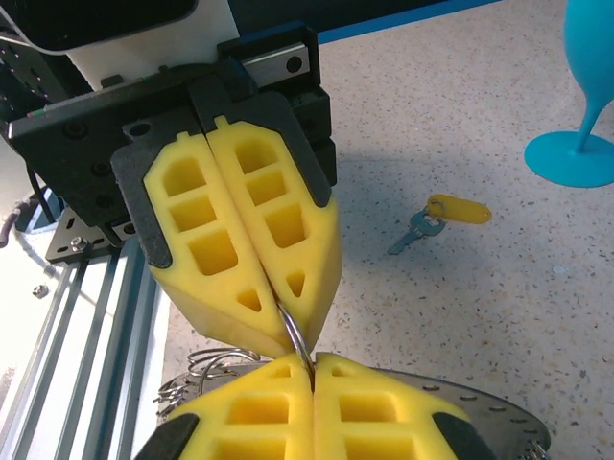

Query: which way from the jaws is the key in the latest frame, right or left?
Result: Right.
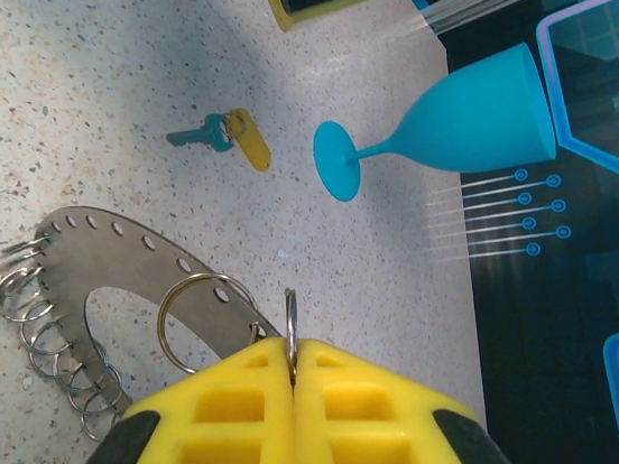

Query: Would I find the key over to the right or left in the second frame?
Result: Left.
